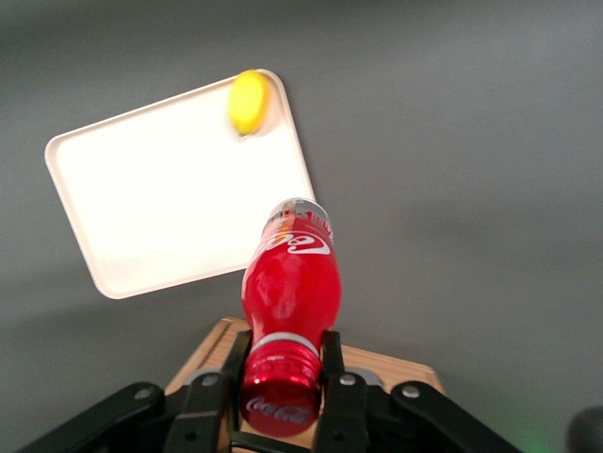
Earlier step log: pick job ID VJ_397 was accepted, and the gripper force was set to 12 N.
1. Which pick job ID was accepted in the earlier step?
The accepted pick job ID was VJ_397.
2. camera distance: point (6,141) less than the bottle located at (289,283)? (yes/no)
no
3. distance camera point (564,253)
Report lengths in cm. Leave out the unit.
50.4
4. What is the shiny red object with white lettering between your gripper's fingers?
It is a Coca-Cola bottle.
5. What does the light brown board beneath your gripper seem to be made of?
It seems to be made of wood.
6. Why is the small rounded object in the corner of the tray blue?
The small rounded object on the tray is actually yellow, not blue.
